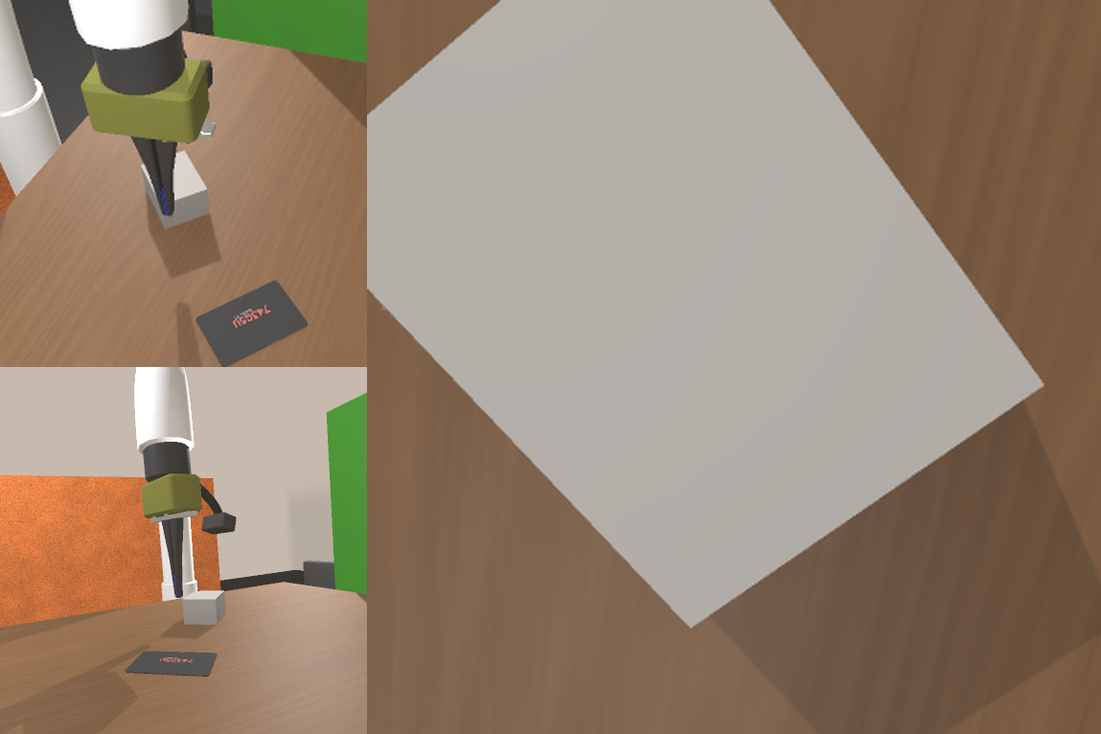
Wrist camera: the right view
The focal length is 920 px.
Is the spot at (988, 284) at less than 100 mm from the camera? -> Nope.
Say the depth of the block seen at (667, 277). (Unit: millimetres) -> 98 mm.
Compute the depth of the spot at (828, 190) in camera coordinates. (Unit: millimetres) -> 94 mm.
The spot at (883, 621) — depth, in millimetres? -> 152 mm.
